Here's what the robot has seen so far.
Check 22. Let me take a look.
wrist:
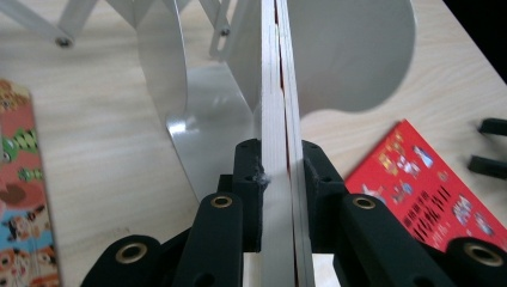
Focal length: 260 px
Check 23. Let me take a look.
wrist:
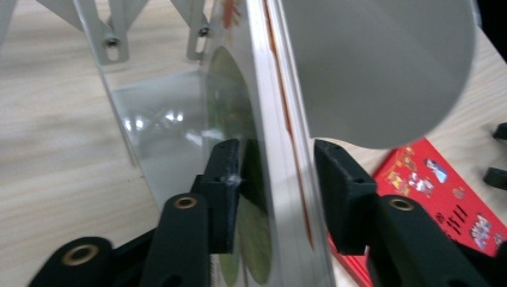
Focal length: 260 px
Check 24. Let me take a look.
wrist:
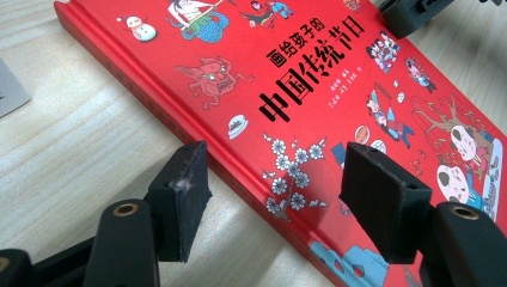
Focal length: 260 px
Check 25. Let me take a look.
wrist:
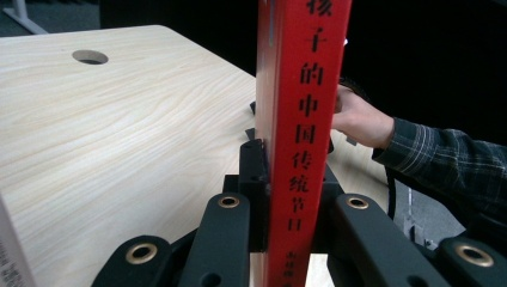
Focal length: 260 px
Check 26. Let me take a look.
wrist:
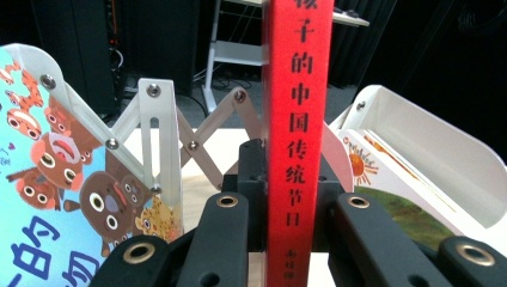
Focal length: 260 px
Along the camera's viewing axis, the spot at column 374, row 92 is 24.2 cm out.
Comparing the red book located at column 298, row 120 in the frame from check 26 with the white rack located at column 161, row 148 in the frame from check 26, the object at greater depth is the white rack.
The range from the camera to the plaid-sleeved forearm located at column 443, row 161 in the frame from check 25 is 35.5 cm.
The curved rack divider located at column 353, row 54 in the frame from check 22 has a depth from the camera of 14.3 cm.
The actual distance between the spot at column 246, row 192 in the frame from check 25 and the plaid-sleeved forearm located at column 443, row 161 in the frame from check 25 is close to 38.1 cm.
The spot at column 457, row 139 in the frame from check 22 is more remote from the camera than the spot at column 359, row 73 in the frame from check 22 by 21.6 cm.
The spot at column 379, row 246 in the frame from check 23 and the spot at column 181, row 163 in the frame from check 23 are 15.7 cm apart.
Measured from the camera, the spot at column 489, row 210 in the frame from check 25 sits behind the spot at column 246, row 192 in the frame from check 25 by 26.8 cm.
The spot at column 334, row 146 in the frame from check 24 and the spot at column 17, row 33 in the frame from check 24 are 13.9 cm apart.
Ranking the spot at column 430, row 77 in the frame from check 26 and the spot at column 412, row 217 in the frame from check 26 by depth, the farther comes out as the spot at column 430, row 77 in the frame from check 26.
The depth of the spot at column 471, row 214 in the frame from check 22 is 29.4 cm.
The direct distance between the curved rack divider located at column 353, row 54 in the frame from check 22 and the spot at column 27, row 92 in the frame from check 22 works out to 24.3 cm.
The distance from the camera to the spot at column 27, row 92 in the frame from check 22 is 20.4 cm.
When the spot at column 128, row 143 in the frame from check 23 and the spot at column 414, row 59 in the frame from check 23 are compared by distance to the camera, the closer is the spot at column 414, row 59 in the frame from check 23.
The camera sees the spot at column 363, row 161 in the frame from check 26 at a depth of 23.3 cm.
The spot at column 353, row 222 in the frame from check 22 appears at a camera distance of 6.4 cm.
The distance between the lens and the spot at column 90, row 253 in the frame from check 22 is 18.1 cm.
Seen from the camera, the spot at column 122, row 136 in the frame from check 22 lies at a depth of 21.9 cm.
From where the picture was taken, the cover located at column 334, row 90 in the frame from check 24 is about 13.4 cm away.
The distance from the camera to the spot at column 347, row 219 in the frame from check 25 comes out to 6.7 cm.
